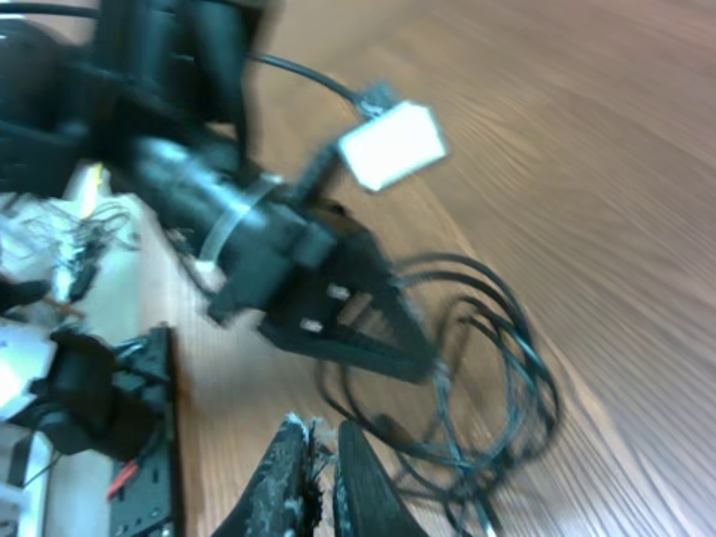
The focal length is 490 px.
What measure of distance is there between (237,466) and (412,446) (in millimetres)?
174

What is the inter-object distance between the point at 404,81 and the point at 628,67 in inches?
12.12

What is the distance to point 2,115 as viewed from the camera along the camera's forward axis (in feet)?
0.642

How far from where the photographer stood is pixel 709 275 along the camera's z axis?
395 millimetres

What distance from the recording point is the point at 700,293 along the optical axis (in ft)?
1.279

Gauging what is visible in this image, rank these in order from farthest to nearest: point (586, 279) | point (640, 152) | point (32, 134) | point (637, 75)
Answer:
point (637, 75), point (640, 152), point (586, 279), point (32, 134)

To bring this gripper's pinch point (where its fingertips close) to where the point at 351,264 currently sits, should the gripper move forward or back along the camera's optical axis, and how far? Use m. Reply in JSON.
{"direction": "forward", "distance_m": 0.129}

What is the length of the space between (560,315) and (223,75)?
0.341 m

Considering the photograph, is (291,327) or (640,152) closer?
(291,327)

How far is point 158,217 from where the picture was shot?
0.798 feet

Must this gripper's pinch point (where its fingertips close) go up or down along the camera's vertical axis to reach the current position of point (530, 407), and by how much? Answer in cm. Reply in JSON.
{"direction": "down", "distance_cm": 7.5}

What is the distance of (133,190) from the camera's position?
0.241 m

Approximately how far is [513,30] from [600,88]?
0.686ft

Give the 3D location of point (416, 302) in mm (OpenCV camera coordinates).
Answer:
(59, 34, 492)

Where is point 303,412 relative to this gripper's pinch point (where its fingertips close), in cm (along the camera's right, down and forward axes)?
(-4.8, 10.4, 37.0)

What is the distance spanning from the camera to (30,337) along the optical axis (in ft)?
1.241

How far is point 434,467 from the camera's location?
1.270ft

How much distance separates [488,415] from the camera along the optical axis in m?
0.396

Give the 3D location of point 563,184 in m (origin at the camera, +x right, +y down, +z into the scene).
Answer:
(0.211, -0.087, 0.509)

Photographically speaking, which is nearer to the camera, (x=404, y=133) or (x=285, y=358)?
(x=404, y=133)

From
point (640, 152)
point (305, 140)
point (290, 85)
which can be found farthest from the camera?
point (290, 85)

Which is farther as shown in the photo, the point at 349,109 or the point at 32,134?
the point at 349,109

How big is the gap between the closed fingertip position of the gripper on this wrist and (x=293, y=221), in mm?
122

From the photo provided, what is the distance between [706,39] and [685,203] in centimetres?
24.9

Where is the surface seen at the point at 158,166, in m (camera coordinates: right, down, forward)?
(-0.097, -0.049, 0.229)

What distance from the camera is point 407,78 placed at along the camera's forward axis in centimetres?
75.8

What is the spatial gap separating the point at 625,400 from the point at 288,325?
0.273 m
